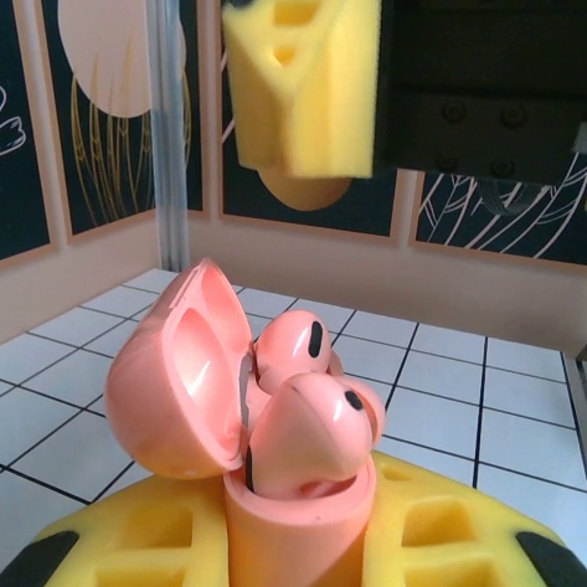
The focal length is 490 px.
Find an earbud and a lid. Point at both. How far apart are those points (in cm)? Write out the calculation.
Earbud: pixel (310, 441), depth: about 6.0 cm
Lid: pixel (173, 385), depth: about 5.9 cm
Gap in the image plane: about 1.8 cm
Depth gap = 6.0 - 5.9 = 0.1 cm
Distance = sqrt(gap in the image plane^2 + depth gap^2) = sqrt(1.8^2 + 0.1^2) = 1.8 cm
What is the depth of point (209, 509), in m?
0.066
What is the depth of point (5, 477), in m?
0.439
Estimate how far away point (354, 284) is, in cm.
85.1
